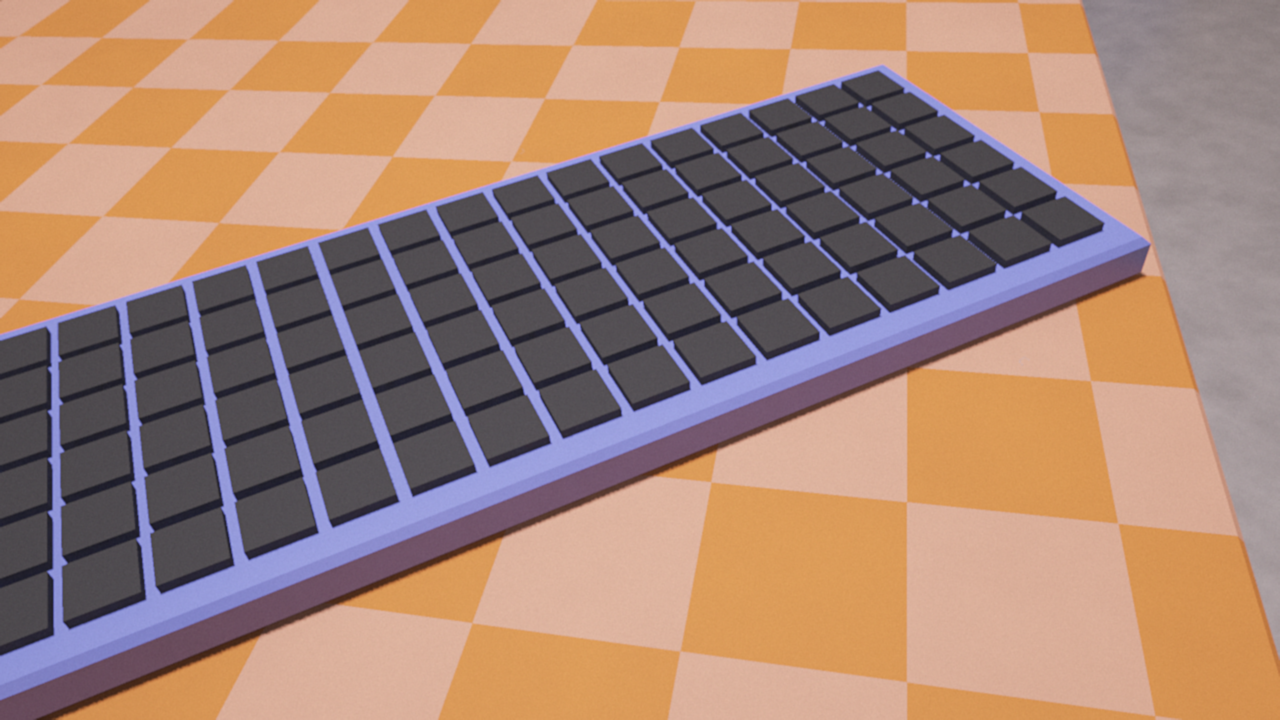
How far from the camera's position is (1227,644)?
0.202 metres

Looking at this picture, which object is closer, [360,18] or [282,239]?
[282,239]

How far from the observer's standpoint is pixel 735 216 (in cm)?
29.6

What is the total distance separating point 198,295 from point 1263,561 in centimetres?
105.4

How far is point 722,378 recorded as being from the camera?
0.250m

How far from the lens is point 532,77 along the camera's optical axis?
0.409 m

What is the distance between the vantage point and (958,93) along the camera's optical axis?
373 mm

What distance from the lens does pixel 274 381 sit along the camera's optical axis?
258mm

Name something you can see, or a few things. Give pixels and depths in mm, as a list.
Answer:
- keyboard (493, 364): 256 mm

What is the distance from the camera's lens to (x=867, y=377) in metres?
0.261

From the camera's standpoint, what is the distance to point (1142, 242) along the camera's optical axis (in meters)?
0.279

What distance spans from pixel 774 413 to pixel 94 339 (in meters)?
0.191

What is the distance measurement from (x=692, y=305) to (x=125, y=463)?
0.149 metres

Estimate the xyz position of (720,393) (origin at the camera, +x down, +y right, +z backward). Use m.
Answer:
(0.008, 0.020, -0.246)

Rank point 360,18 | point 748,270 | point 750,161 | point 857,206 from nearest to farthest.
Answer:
point 748,270, point 857,206, point 750,161, point 360,18

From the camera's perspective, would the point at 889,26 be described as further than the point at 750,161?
Yes

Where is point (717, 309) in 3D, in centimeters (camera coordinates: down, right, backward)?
(-1.4, 2.1, -27.0)

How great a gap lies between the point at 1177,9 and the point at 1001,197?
1937mm
